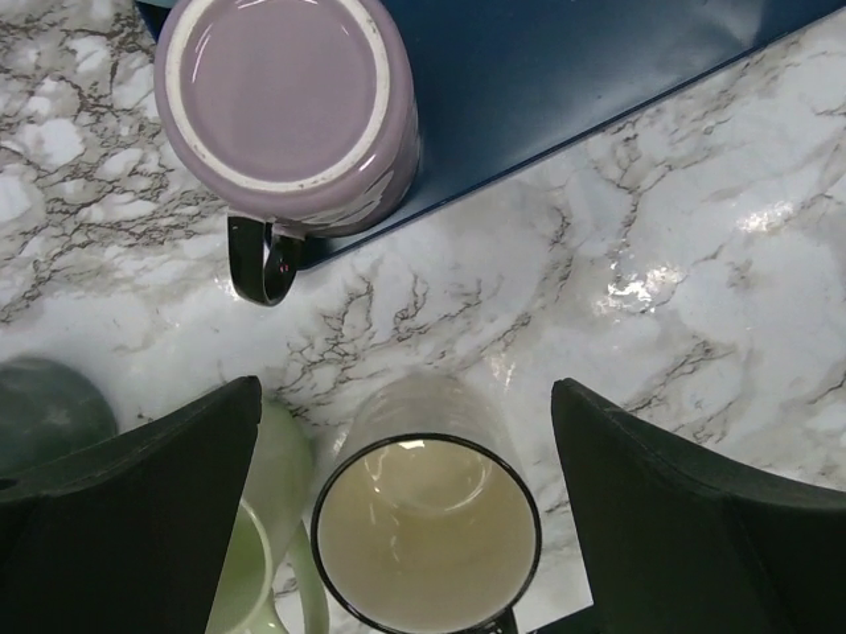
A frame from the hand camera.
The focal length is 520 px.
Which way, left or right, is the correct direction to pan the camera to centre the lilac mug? Left
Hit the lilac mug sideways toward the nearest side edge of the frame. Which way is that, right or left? Left
